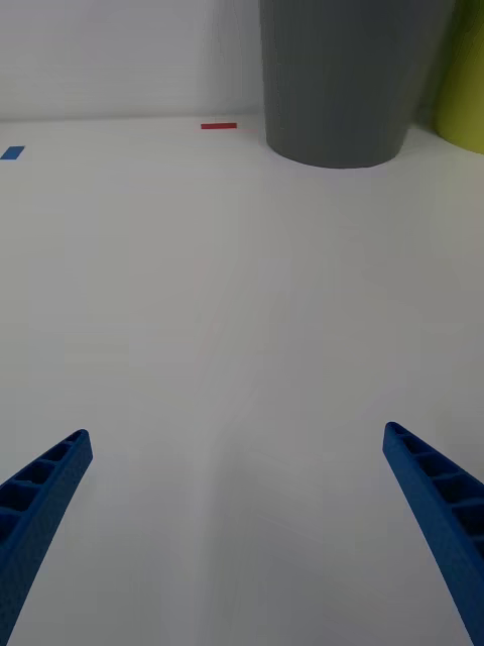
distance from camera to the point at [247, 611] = 0.149 metres
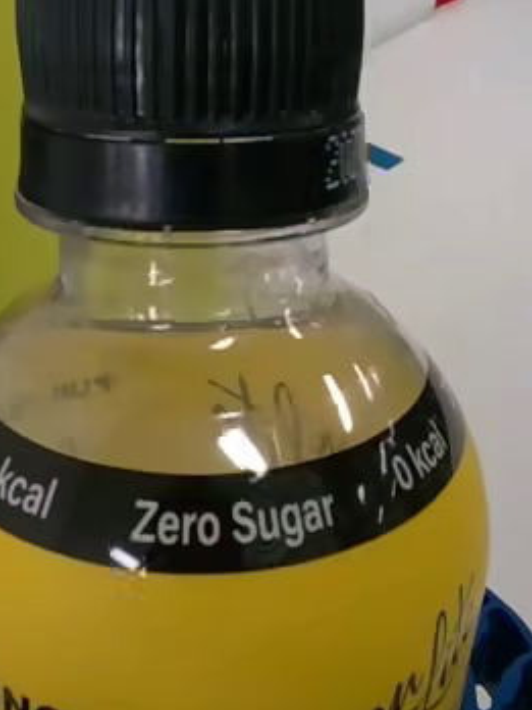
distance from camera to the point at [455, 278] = 0.428 metres
